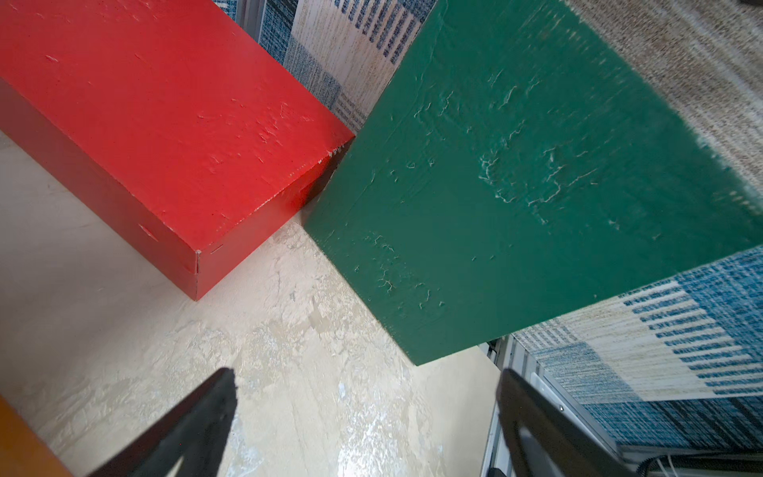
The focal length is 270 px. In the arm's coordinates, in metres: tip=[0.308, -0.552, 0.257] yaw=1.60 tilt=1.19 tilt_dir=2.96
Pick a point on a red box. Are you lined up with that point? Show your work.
Red box: at (147, 101)
Going straight down, the gripper lands at: (255, 429)
Error right in the image ≈ -0.167 m
Error up in the image ≈ 0.210 m
Image right, in the arm's axes = (cos(yaw), sin(yaw)) = (cos(1.60), sin(1.60)) = (-0.029, 1.000)
Image up, in the arm's axes = (-sin(yaw), cos(yaw)) = (-1.000, -0.029)
Move = error right × image right + error up × image up = -0.167 × (-0.029, 1.000) + 0.210 × (-1.000, -0.029) = (-0.205, -0.173) m
Goal = tip + move = (0.308, -0.552) + (-0.205, -0.173) = (0.103, -0.725) m
Distance to move = √((-0.205)² + (-0.173)²) = 0.268 m
Lined up (within 0.02 m)? 0.268 ≥ 0.02, so no
